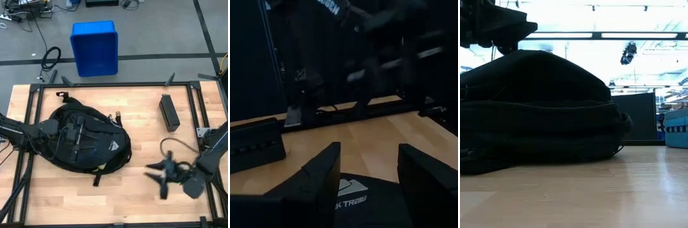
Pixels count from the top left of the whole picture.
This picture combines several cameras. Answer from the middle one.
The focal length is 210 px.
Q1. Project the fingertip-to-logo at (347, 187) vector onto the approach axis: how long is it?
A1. 7.0 cm

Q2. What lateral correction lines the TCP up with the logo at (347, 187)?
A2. 0.8 cm to the left

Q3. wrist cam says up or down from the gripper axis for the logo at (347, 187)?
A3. down

